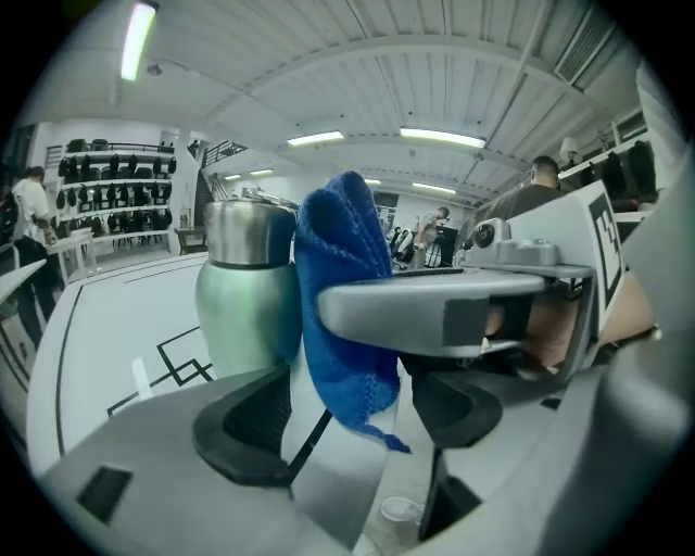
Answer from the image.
- What's the range from the camera to point (463, 160)? Use feet. Tell me briefly.
- Its depth is about 8.0 ft.
- At what distance from the camera does point (411, 164) appear? Use feet. Tell me briefly.
- 11.0 ft or so.
- What's the camera depth reading for point (301, 196)? Use feet. Tell me briefly.
- The depth is 14.4 ft.
- Can you tell how far point (462, 180) is from the camera? Use feet. Tell me briefly.
- Somewhere near 10.9 ft.
- How far does point (464, 174) lie from the point of view of this shot? Use feet. Tell me briefly.
- It's roughly 9.7 ft from the lens.
- i need the depth for point (401, 153)
Use feet. Tell me briefly.
- It's about 9.6 ft away.
- Depth estimate for point (437, 159), please. Use feet. Tell me briefly.
- About 9.1 ft.
- Could you tell me how far apart point (301, 196) and point (401, 153) really are? Use feet. Tell me briefly.
- approx 9.6 ft
